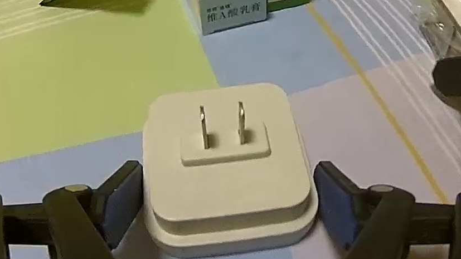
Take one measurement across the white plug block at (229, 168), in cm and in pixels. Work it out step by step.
Physical span ≈ 5.6 cm
Endpoints: (143, 180), (308, 159)
Span in pixels = √((308 - 143)² + (180 - 159)²) = 166 px
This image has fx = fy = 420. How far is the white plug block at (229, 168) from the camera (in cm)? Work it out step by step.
Distance = focal length · physical span / span in pixels = 420 · 5.6 / 166 = 14.2 cm
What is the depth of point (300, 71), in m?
0.209
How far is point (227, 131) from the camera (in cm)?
14.4
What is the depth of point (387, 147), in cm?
17.6
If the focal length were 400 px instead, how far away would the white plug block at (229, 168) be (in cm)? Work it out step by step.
Distance = focal length · physical span / span in pixels = 400 · 5.6 / 166 = 13.5 cm
